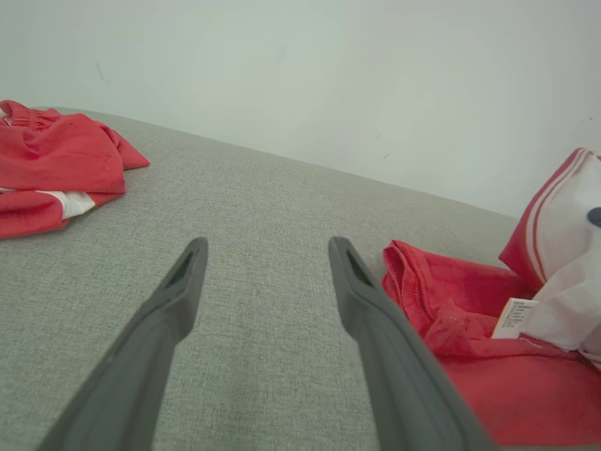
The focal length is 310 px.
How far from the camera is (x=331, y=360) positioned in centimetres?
18.3

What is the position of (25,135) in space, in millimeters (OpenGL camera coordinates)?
(-189, 62, -182)

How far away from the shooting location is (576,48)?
0.555 m

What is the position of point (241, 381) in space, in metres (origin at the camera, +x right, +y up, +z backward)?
(-0.031, -0.081, -0.157)

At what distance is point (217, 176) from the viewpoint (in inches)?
11.99

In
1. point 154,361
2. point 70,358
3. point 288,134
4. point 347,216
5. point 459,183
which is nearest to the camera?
point 154,361

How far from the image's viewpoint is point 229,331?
0.174m

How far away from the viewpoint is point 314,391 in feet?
0.546

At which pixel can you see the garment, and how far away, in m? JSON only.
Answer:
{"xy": [521, 382], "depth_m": 0.196}

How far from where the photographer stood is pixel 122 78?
0.491m

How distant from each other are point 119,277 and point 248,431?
0.113 m

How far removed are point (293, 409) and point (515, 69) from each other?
67.1 centimetres

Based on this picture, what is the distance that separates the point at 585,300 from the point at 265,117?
49.5 cm

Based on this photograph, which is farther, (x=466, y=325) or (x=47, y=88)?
(x=47, y=88)

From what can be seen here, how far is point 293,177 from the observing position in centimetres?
36.2

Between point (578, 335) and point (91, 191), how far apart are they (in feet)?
1.128

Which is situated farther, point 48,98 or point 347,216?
point 48,98

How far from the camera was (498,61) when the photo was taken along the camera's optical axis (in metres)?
0.554
